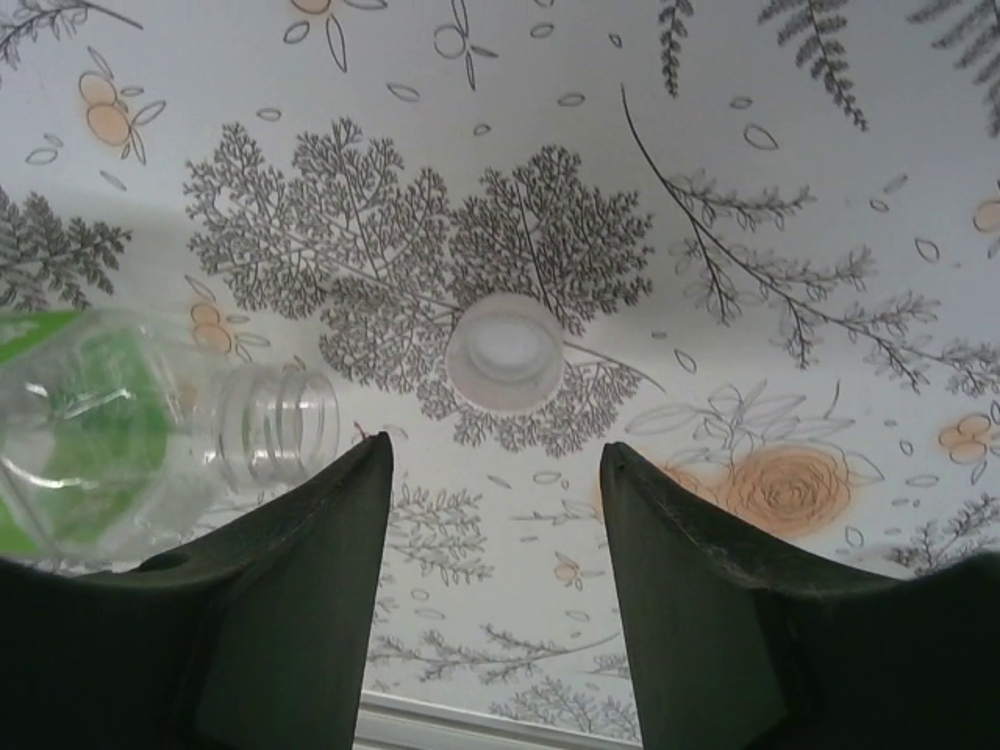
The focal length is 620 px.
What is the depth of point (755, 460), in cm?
18.5
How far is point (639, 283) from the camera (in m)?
0.159
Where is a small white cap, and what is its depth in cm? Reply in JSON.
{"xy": [505, 347], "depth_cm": 17.2}
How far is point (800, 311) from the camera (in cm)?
15.9
